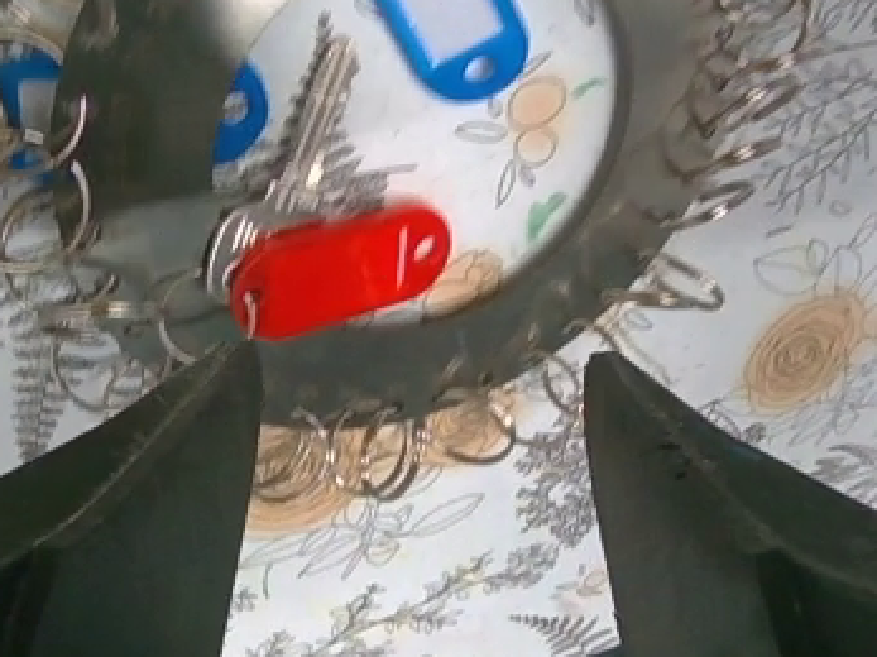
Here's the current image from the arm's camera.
the red key measured length = 5 centimeters
